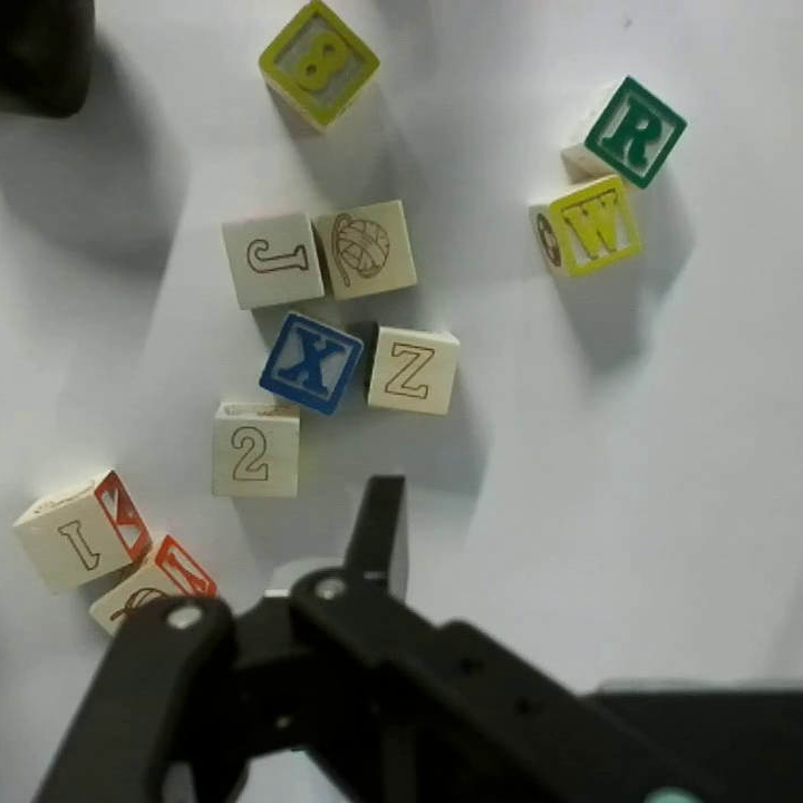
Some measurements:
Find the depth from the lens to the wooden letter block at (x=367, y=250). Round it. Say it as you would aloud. twenty-nine centimetres
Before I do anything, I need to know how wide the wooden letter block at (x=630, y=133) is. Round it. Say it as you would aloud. three centimetres
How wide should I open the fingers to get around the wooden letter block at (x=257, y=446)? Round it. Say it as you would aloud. three centimetres
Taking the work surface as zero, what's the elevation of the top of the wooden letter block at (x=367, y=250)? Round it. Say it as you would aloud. three centimetres
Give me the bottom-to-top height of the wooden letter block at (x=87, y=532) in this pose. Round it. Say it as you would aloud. three centimetres
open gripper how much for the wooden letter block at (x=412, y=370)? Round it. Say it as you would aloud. three centimetres
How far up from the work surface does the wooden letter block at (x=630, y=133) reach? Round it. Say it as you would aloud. three centimetres
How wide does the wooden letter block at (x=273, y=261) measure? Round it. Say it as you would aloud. three centimetres
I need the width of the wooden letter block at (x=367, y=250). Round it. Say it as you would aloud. three centimetres
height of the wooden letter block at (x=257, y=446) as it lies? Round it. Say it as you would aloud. three centimetres
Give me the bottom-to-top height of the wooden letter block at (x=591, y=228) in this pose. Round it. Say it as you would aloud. three centimetres
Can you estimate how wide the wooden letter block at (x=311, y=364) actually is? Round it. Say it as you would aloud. three centimetres
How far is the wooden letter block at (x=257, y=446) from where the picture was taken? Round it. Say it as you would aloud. twenty-nine centimetres
